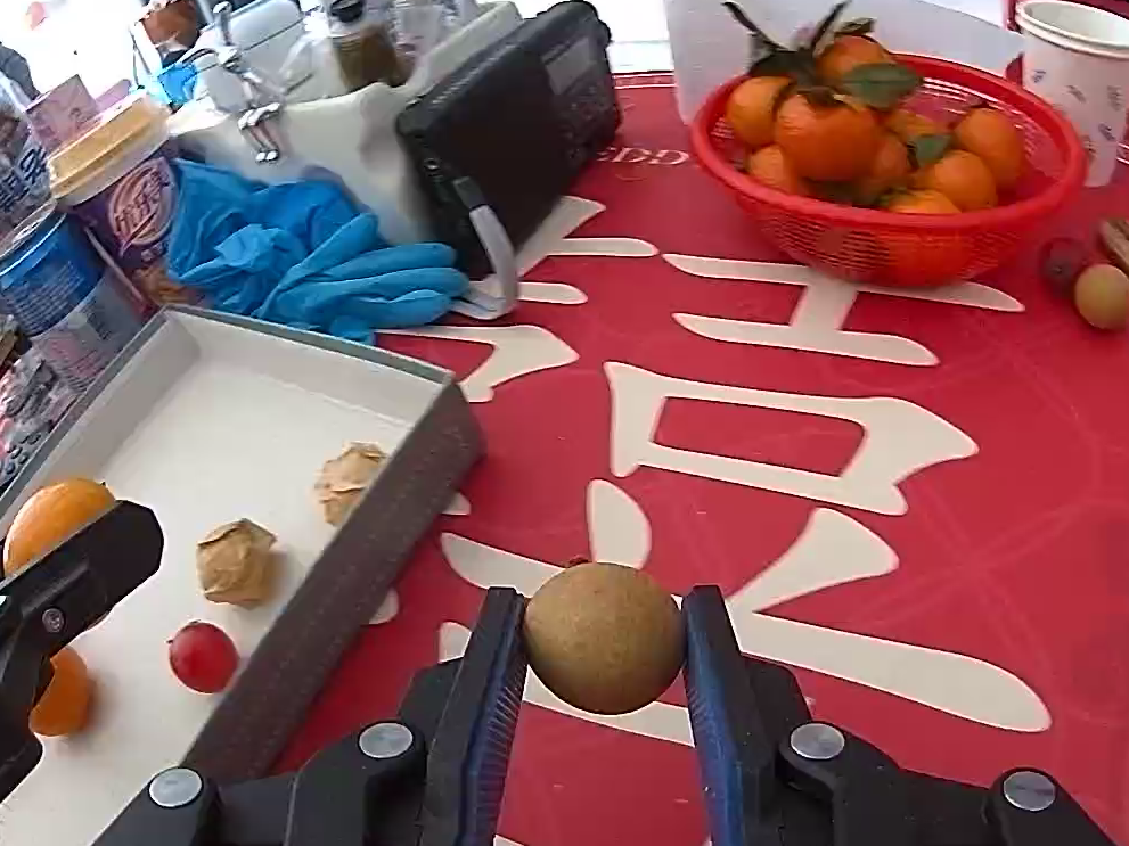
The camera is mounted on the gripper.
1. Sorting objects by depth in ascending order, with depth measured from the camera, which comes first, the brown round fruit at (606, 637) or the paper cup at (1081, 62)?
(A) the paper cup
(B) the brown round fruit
(B) the brown round fruit
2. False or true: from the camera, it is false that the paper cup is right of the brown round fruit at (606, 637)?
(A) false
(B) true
(A) false
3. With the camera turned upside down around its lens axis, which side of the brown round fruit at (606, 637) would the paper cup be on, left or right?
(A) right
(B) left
(B) left
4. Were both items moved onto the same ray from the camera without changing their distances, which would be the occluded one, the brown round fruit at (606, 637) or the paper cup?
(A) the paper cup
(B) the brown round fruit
(A) the paper cup
